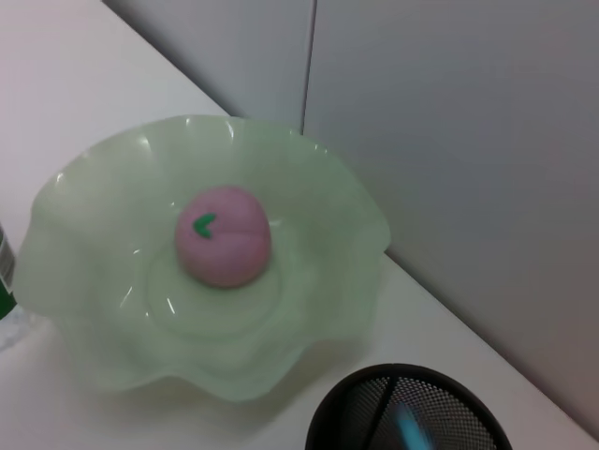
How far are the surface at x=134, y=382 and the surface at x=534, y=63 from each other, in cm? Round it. Roughly 24 centimeters.
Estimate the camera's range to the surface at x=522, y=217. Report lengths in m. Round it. Roughly 0.30 meters.
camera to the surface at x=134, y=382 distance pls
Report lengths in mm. Roughly 286 millimeters.
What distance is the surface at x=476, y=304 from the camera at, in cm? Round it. Roughly 36 centimeters.
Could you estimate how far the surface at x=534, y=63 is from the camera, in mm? Roughly 255 millimeters.
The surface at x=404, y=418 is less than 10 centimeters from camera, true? No.
